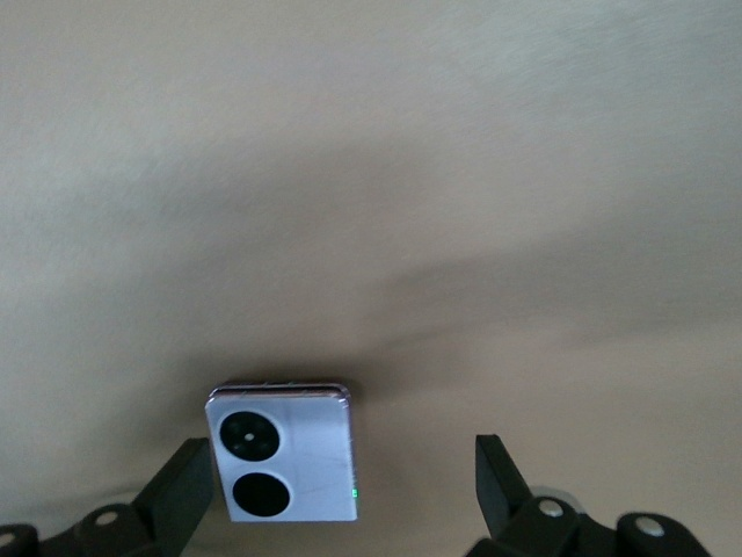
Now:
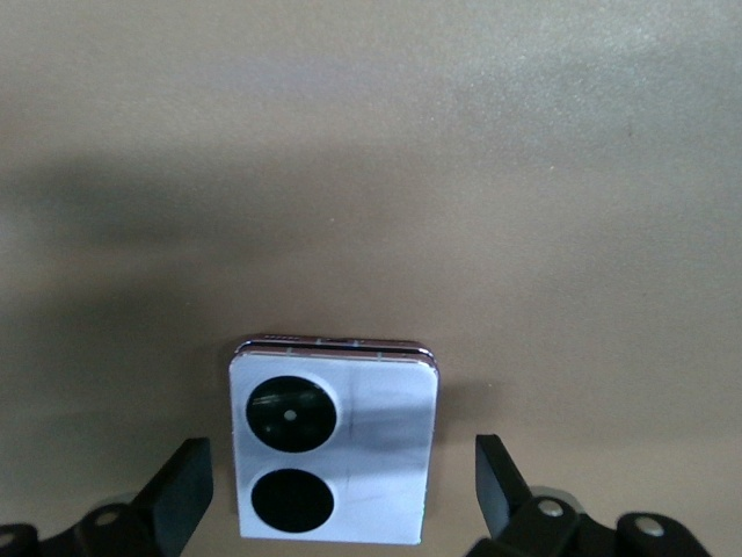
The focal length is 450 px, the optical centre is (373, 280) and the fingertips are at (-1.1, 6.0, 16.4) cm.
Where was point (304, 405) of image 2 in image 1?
[257, 430]
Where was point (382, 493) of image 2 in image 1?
[322, 486]
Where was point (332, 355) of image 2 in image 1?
[272, 395]
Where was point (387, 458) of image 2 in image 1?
[321, 462]
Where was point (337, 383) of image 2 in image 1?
[277, 414]
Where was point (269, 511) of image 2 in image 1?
[246, 502]
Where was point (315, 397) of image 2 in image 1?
[264, 424]
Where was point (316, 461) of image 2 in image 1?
[273, 466]
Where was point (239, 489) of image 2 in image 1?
[224, 488]
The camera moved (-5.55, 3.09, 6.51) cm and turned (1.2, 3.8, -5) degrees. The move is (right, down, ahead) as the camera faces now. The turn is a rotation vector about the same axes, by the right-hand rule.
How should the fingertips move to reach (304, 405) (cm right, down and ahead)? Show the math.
Match in image 1: (257, 430)
Lens distortion: small
Without the rotation = (257, 430) rotated by (-1.2, -3.8, 5) degrees = (210, 431)
Shift in x = 210 - 304 = -94 px
Pixels from centre = 210 - 373 = -163 px
Depth = (focal length × move right - pixels from centre × move ahead) / shift = (450 × (-5.55) - (-163) × 6.51) / (-94) = (-2497.5 - (-1061.13)) / (-94) = -1436.37 / (-94) = 15.3 cm
Right of the camera = (x - centre x) × depth / focal length = (304 - 373) × 15.3 / 450 = -2.3 cm
Down from the camera = (y - centre y) × depth / focal length = (405 - 280) × 15.3 / 450 = 4.2 cm
Offset = (right, down, depth) - fingertips = (-2.3, 4.2, 15.3) - (-1.1, 6.0, 16.4) = (-1.2, -1.8, -1.1) cm
If I closed now, would that point be between the fingertips? no
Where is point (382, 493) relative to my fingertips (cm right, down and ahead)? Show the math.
Match in image 1: (322, 486)
Lens distortion: small
Without the rotation = (322, 486) rotated by (-1.2, -3.8, 5) degrees = (272, 493)
Shift in x = 272 - 382 = -110 px
Pixels from centre = 272 - 373 = -101 px
Depth = (focal length × move right - pixels from centre × move ahead) / shift = (450 × (-5.55) - (-101) × 6.51) / (-110) = (-2497.5 - (-657.51)) / (-110) = -1839.99 / (-110) = 16.7 cm
Right of the camera = (x - centre x) × depth / focal length = (382 - 373) × 16.7 / 450 = 0.3 cm
Down from the camera = (y - centre y) × depth / focal length = (493 - 280) × 16.7 / 450 = 7.9 cm
Offset = (right, down, depth) - fingertips = (0.3, 7.9, 16.7) - (-1.1, 6.0, 16.4) = (1.4, 1.9, 0.3) cm
If I closed now, would that point be between the fingertips? no
